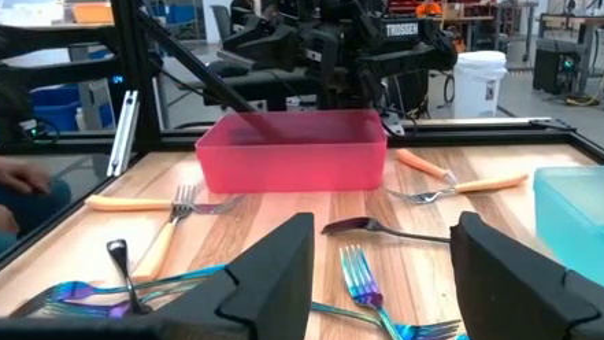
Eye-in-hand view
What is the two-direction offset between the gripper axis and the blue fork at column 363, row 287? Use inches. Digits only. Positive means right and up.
(0.4, -7.2)
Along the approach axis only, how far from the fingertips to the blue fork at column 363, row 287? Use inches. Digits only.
8.7
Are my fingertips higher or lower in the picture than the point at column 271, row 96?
lower
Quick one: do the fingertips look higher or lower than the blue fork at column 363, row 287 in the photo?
higher
